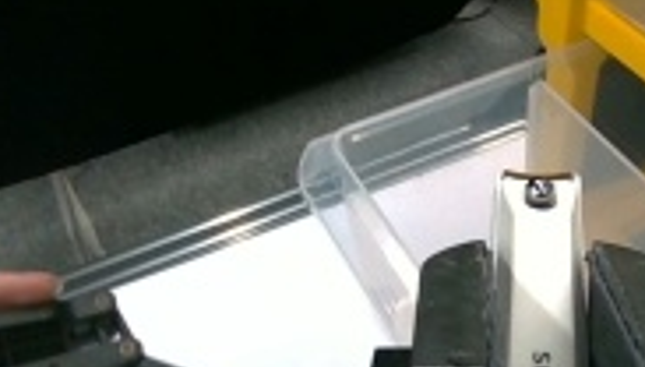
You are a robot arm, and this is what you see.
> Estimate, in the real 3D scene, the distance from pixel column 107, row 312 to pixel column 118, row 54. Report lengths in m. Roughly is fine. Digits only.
1.09
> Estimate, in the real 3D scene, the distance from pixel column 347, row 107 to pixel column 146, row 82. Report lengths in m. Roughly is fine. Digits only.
0.37
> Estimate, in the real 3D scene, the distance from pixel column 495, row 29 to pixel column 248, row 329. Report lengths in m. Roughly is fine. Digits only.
1.34
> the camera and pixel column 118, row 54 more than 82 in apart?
No.
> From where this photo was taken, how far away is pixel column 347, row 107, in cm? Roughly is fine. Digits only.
153
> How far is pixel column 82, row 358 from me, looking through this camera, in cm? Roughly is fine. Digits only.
28
